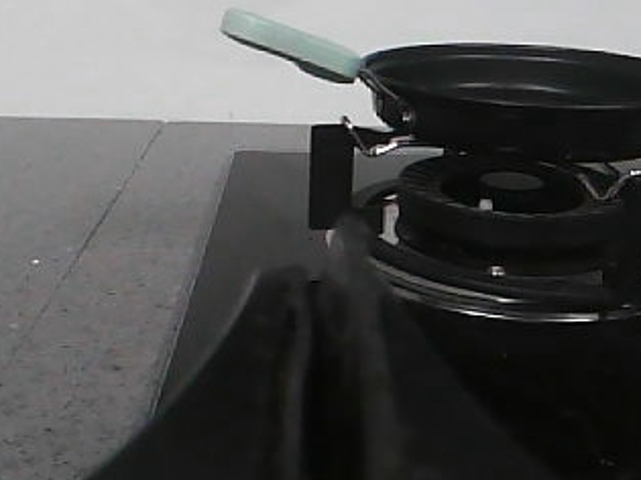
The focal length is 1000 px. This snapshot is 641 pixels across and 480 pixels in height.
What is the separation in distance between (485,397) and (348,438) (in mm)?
274

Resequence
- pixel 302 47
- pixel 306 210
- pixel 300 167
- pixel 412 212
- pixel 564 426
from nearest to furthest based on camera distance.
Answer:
pixel 564 426 < pixel 302 47 < pixel 412 212 < pixel 306 210 < pixel 300 167

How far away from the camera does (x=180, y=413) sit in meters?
0.086

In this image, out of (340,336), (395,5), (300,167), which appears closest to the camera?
(340,336)

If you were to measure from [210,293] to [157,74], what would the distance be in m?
0.339

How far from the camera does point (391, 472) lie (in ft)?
0.253

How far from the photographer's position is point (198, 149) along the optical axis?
675 mm

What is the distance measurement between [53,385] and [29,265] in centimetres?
12.3

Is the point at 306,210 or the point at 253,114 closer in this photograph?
the point at 306,210

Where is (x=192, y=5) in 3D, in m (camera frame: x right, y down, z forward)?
(-0.094, -0.171, 0.717)

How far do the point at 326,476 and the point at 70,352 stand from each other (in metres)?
0.309

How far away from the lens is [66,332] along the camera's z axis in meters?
0.410

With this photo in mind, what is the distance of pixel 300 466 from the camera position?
0.092m

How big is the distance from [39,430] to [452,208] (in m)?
0.196

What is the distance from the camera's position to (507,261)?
1.433ft

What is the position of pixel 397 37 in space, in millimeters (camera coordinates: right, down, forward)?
(57, -150, 728)

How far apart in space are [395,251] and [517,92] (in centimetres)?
13.4

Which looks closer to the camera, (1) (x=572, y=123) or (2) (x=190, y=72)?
(1) (x=572, y=123)

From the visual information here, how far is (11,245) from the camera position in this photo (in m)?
0.504

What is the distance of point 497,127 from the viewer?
395 mm

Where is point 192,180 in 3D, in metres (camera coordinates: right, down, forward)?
(-0.078, -0.037, 0.610)

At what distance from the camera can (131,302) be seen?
43.9cm
